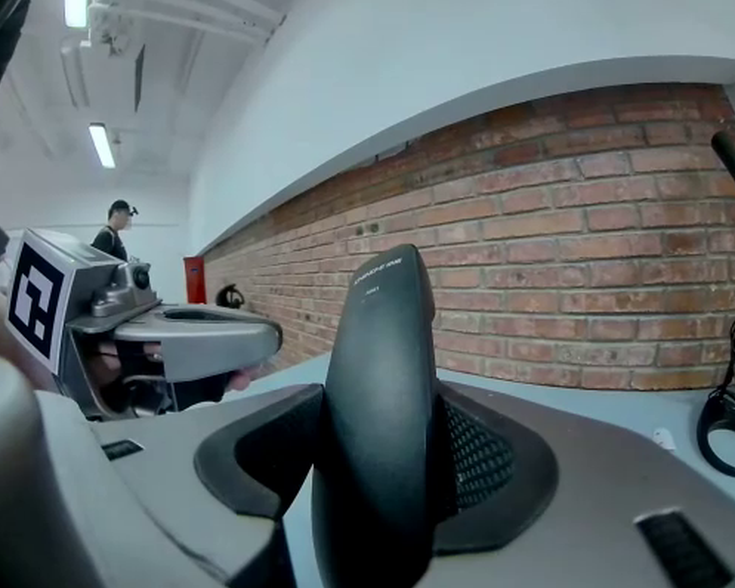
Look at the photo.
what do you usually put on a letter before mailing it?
A postage stamp

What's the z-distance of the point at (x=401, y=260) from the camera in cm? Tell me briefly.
Looks like 12 cm.

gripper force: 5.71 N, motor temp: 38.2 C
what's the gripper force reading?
5.71 N

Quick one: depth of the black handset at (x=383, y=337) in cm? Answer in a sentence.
That's 10 cm.

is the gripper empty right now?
No, it's holding a dark, elongated object between its fingers.

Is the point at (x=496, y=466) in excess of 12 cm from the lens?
No.

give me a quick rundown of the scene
A gripper is holding a dark, elongated object upright over a pale blue surface, with a brick wall behind it. Another grey gripper device with a black-and-white square marker is on the left. Someone in a dark cap stands in the background of a white-walled room.

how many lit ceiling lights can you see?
Two

